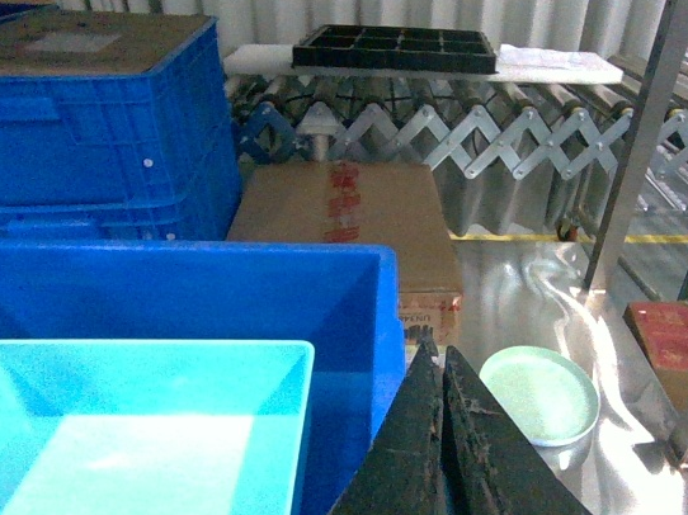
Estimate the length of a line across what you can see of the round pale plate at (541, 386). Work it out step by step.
True size ≈ 17.8 cm
Edge pixels: (511, 347), (581, 437)
Apparent size = √((581 − 511)² + (437 − 347)²) = 114 px
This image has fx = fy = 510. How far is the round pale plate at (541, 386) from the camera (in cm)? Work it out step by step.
Distance = focal length × true size ÷ apparent size = 510 × 17.8 ÷ 114 = 79.6 cm
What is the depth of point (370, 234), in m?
0.862
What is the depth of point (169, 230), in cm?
66.7
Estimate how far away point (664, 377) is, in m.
0.909
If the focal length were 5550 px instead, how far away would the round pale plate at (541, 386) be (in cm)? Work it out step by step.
Distance = focal length × true size ÷ apparent size = 5550 × 17.8 ÷ 114 = 866.6 cm
